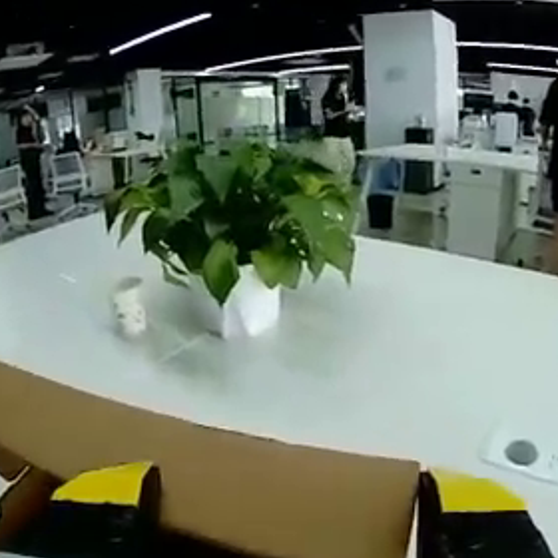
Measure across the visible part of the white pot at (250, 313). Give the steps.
True size: about 13.1 cm
Edge pixels: (200, 312), (280, 293)
Size in pixels = sqrt((280 - 200)^2 + (312 - 293)^2) = 82 px
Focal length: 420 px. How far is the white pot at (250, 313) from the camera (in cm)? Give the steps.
Distance = focal length * true size / size in pixels = 420 * 13.1 / 82 = 67.1 cm
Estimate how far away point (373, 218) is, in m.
4.054
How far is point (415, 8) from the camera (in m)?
4.478
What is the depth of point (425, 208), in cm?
431.5
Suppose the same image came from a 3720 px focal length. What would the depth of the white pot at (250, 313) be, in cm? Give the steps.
Distance = focal length * true size / size in pixels = 3720 * 13.1 / 82 = 594.3 cm
